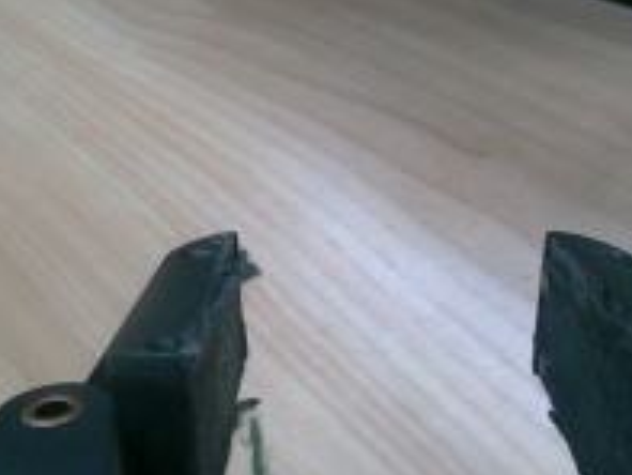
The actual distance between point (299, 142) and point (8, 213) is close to 11 centimetres.
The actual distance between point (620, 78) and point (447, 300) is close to 8 centimetres.
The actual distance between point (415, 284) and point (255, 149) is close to 8 centimetres.
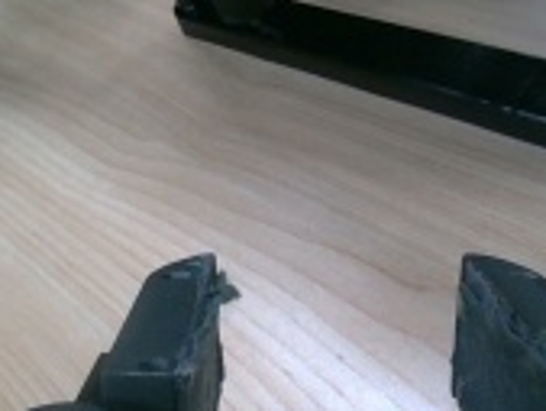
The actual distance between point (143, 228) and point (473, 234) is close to 13 centimetres.
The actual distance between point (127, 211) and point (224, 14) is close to 11 centimetres.
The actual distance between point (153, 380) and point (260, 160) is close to 22 centimetres.
